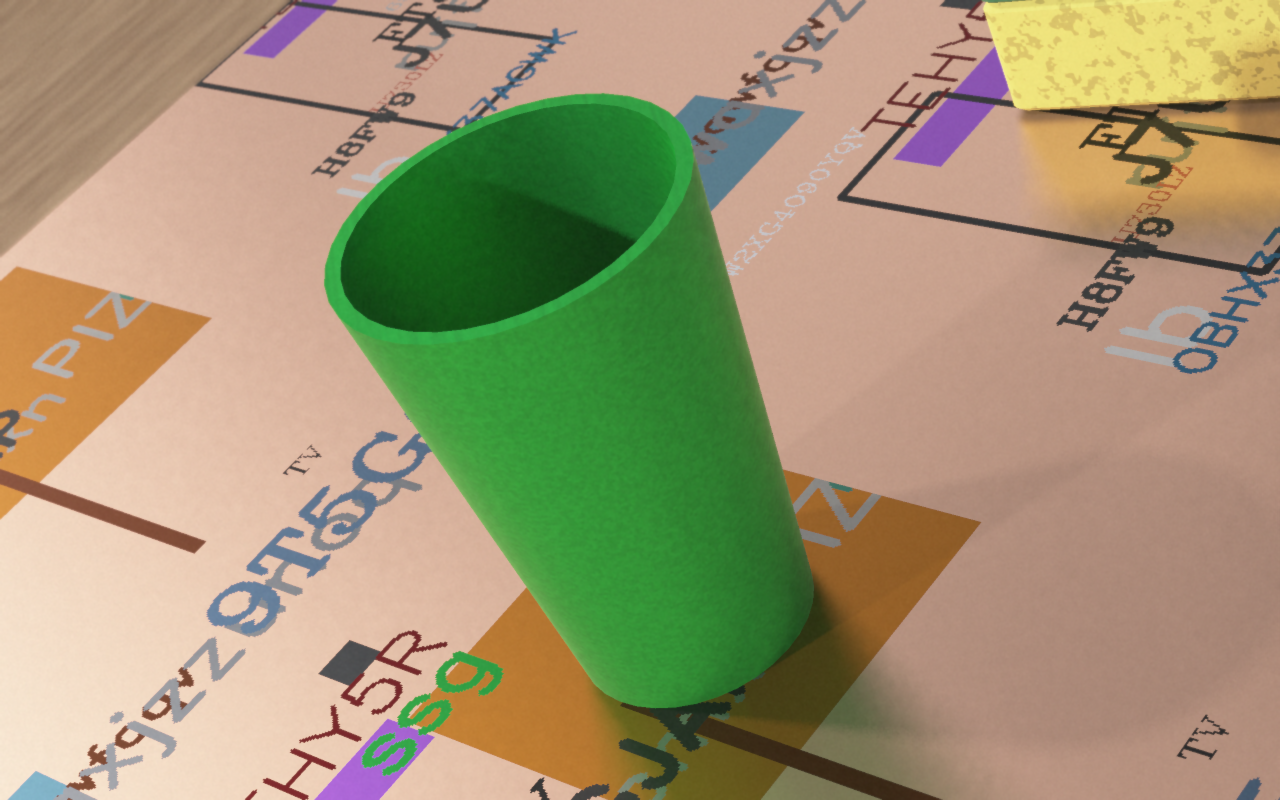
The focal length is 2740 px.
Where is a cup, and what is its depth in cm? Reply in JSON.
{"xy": [587, 385], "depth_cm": 44.5}
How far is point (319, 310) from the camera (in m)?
0.645
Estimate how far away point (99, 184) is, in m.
0.731
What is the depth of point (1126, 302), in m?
0.544
